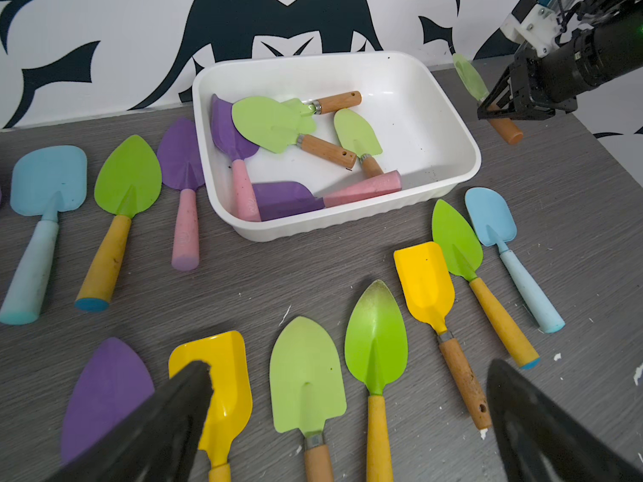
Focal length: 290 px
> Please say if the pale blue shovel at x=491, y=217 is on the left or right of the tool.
Right.
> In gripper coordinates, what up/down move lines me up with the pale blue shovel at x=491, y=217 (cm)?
Down: 10.7 cm.
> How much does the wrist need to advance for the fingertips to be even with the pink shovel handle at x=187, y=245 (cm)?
19.8 cm.
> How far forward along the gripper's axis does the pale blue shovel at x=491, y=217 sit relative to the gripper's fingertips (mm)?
322 mm.
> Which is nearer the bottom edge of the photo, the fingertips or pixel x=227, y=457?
Pixel x=227, y=457.
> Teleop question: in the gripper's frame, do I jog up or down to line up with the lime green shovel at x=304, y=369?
Down.
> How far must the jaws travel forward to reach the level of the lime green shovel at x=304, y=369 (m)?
0.135 m.
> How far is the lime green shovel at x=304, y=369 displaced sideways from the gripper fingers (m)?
Left: 0.040 m.
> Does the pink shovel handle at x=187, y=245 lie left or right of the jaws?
Left.
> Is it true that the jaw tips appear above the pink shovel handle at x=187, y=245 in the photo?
No.
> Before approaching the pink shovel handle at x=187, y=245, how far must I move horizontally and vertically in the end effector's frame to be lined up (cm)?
Left: 16.6 cm / down: 7.5 cm.
